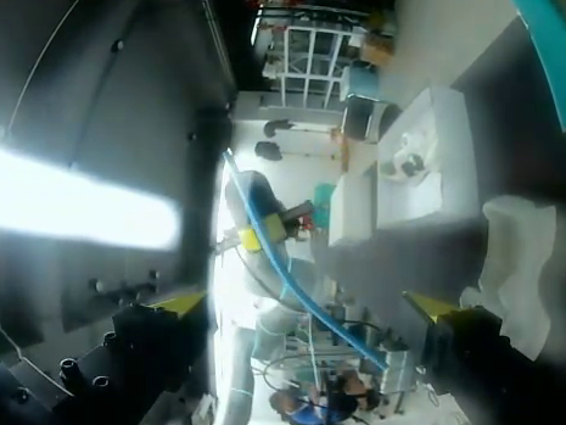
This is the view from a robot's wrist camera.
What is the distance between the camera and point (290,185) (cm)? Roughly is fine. Around 476 centimeters
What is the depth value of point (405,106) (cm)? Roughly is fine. Around 232 centimeters
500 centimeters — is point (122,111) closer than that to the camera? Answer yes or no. Yes
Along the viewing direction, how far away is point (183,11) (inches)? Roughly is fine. Around 101 inches
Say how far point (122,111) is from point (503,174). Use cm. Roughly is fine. Around 356 centimeters
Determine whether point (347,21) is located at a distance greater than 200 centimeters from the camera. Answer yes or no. Yes
